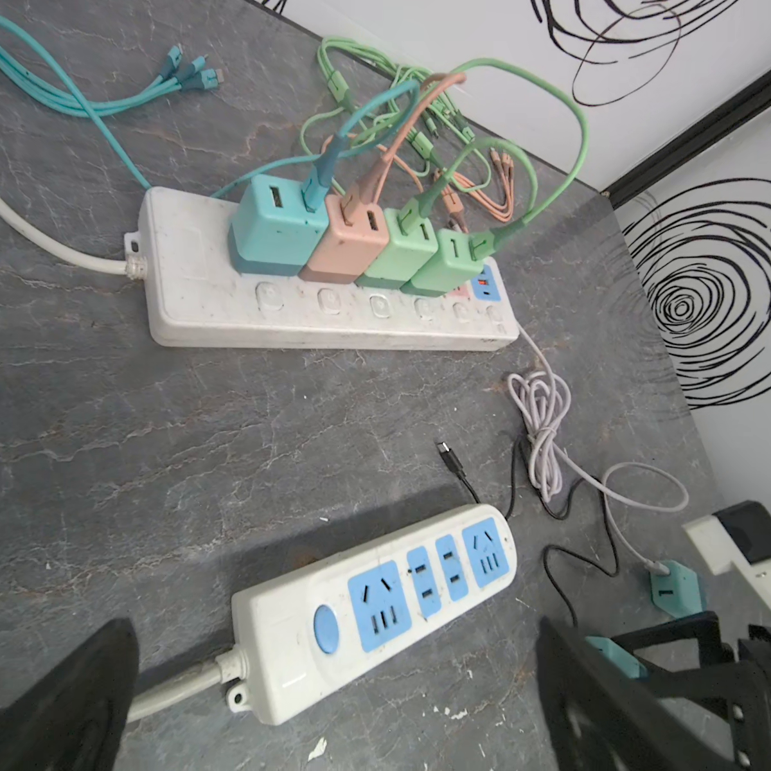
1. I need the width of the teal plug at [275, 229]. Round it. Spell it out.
Four centimetres.
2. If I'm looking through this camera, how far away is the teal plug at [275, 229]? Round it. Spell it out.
Twenty-two centimetres.
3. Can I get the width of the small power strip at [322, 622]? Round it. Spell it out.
Six centimetres.
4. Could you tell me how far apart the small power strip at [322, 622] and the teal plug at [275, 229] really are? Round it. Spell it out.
Eighteen centimetres.
